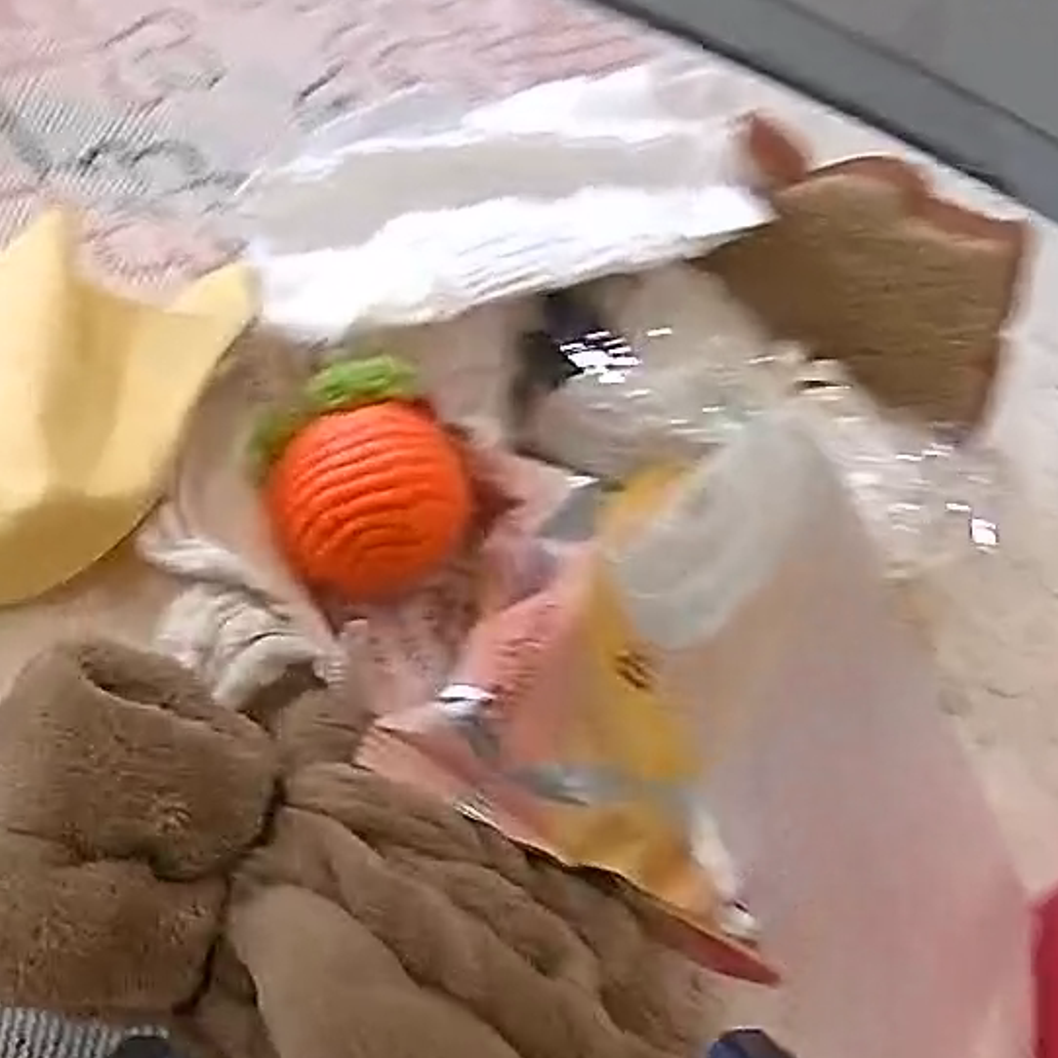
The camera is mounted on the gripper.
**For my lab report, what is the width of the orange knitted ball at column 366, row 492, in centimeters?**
Around 4 cm.

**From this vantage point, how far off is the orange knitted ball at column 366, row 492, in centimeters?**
Around 30 cm.

